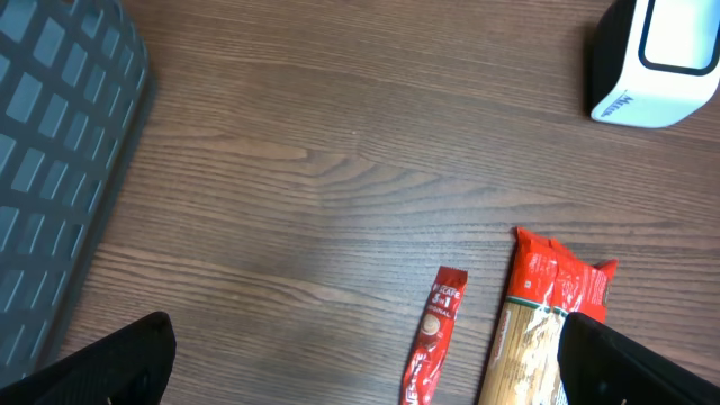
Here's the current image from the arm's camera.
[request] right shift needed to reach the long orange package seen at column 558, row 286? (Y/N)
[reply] Y
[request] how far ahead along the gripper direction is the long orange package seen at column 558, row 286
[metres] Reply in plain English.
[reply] Looking down the gripper's axis, the fingertips are behind the long orange package seen at column 558, row 286 by 0.177 metres.
